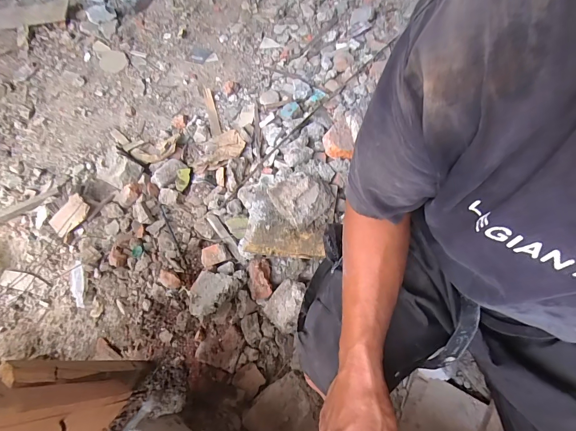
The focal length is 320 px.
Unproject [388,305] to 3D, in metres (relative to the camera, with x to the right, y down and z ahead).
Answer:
(0.109, 0.097, 0.349)

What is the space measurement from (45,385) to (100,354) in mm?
360

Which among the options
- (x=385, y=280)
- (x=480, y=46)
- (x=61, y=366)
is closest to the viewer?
(x=480, y=46)

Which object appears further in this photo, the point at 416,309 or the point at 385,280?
the point at 416,309

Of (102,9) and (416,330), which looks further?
(102,9)

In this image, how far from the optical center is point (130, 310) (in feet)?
2.571

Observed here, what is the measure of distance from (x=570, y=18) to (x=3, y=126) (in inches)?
55.56

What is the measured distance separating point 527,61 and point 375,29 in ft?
3.713

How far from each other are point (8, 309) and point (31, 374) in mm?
545

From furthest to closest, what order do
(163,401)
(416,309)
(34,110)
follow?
(34,110), (163,401), (416,309)

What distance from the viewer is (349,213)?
378 millimetres

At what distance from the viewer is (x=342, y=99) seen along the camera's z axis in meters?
1.000

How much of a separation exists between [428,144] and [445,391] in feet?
2.176

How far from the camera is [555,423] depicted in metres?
0.412

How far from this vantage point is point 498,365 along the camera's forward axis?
415 millimetres

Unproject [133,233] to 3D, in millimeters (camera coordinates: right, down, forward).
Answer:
(-402, 46, 838)

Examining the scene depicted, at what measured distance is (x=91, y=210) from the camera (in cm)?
86.5

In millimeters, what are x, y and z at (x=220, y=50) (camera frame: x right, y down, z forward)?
(-245, -597, 1164)

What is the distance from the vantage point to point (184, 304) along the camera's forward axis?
757 millimetres

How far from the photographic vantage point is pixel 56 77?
1.137m

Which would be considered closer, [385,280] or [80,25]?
[385,280]

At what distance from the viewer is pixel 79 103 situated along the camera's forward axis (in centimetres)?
108.3

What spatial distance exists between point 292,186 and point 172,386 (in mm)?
540
